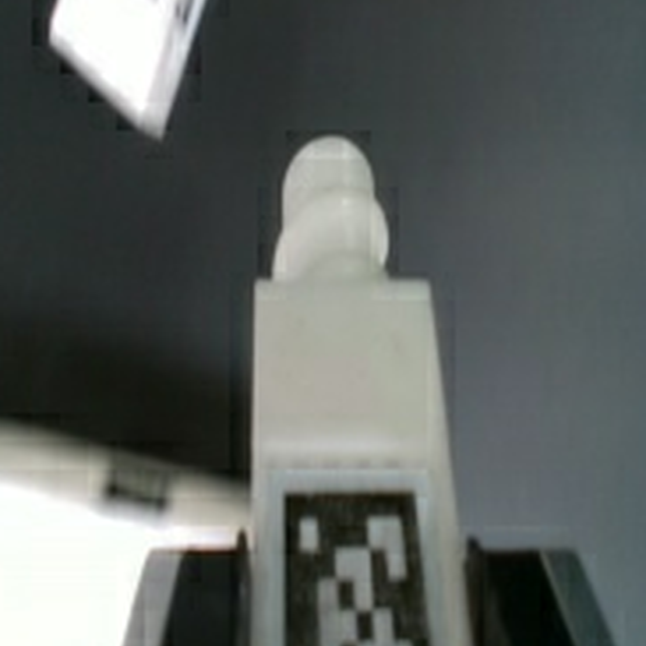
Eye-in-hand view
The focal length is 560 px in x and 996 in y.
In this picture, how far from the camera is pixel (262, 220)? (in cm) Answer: From the viewpoint of this photo, pixel (262, 220) is 20.2 cm away.
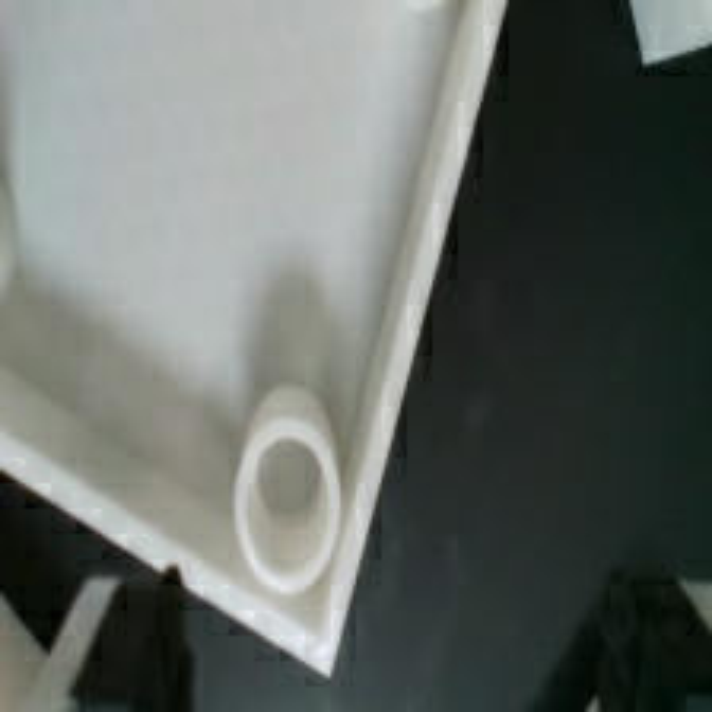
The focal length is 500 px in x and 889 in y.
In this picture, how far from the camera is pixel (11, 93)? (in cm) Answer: From the viewpoint of this photo, pixel (11, 93) is 16.1 cm away.
